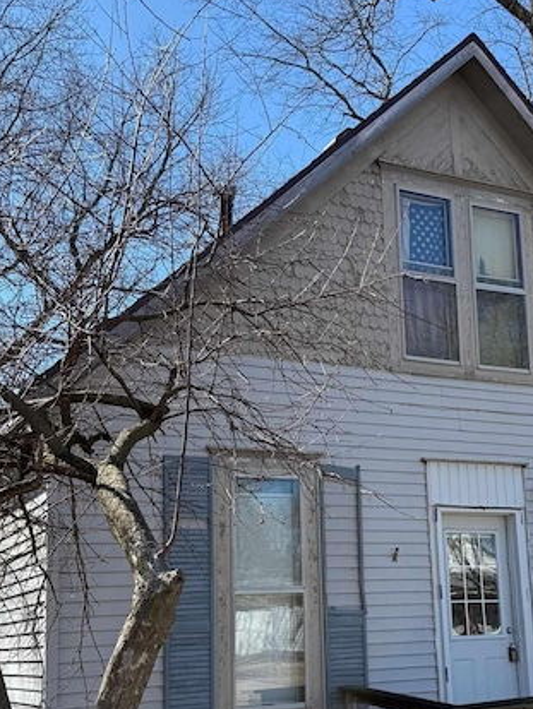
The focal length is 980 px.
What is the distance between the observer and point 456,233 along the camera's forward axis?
9208mm

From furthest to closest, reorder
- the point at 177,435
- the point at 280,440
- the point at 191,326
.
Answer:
the point at 177,435, the point at 280,440, the point at 191,326

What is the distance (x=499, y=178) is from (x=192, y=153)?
15.6ft

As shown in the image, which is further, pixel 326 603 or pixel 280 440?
pixel 326 603

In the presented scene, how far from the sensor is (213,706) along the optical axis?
687cm

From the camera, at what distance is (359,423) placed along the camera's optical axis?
806 centimetres

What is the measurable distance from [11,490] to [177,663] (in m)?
3.09

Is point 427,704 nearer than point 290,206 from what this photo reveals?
Yes

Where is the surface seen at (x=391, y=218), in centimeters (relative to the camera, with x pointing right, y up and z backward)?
(112, 121, -882)

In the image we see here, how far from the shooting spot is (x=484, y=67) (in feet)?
30.5

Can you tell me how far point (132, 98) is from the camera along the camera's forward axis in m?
5.67

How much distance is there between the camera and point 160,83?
5.78 m

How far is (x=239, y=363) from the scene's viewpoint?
7520 millimetres

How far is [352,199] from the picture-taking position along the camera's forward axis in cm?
866

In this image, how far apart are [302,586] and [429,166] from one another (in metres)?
4.08

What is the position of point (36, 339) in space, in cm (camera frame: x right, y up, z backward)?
(-114, 6, -502)

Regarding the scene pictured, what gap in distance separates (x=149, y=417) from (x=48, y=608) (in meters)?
2.47

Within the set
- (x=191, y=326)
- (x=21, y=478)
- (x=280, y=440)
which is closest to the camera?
(x=191, y=326)

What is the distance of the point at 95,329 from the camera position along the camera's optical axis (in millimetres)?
4748

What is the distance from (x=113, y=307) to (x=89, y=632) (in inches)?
93.3

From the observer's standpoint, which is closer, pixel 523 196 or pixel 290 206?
pixel 290 206

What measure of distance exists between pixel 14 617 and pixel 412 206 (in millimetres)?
4941

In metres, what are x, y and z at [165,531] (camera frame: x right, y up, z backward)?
(-0.73, -1.29, -7.09)
